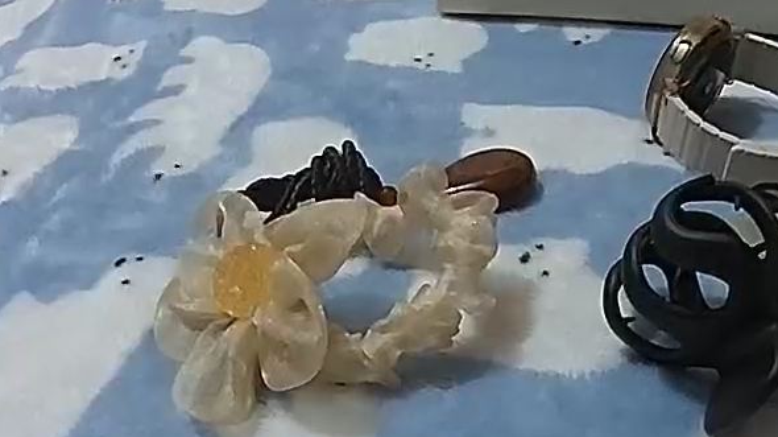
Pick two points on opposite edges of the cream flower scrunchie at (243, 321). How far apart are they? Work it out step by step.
Physical span ≈ 4.4 cm
Edges: (315, 203), (341, 383)
Span in pixels = √((341 − 315)² + (383 − 203)²) = 182 px
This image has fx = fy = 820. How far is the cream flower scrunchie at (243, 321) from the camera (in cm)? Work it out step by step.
Distance from the camera = focal length × physical span ÷ span in pixels = 820 × 4.4 ÷ 182 = 19.8 cm
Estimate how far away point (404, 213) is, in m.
0.209
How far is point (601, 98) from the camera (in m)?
0.290
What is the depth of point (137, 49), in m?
0.335
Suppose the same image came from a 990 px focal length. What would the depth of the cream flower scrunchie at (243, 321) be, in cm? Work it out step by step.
Distance from the camera = focal length × physical span ÷ span in pixels = 990 × 4.4 ÷ 182 = 23.9 cm
